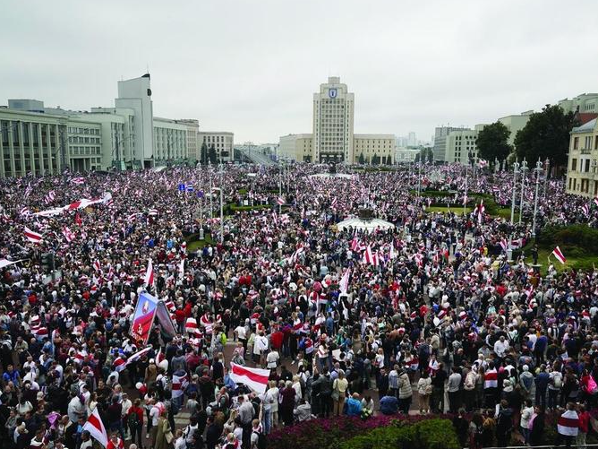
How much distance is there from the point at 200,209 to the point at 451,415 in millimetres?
32648

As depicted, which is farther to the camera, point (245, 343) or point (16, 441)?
point (245, 343)

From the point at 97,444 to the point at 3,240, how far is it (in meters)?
19.8

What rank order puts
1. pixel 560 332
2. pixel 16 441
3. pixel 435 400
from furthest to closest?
pixel 560 332
pixel 435 400
pixel 16 441

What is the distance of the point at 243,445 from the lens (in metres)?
9.86

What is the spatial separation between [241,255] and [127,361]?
12306 mm

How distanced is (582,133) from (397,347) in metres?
51.9

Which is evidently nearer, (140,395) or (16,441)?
(16,441)

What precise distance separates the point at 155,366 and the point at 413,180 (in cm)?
5846

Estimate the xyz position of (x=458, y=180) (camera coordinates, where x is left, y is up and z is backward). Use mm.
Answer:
(-20043, 5496, -62842)

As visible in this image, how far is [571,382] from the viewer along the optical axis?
36.2ft

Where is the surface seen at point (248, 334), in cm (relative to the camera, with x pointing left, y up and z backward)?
(161, -351, -1611)

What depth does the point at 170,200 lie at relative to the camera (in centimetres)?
4589

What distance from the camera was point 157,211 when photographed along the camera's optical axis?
35.7 m

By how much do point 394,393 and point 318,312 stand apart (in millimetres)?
5704

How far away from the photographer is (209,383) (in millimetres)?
11415

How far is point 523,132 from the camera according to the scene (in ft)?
227

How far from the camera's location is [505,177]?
67.5 metres

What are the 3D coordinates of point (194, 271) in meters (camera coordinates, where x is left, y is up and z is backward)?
(4.34, -1.94, -21.12)

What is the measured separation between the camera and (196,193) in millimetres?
54515

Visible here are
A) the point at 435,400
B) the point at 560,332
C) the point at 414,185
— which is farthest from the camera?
the point at 414,185

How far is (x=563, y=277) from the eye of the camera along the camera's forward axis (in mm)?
20241
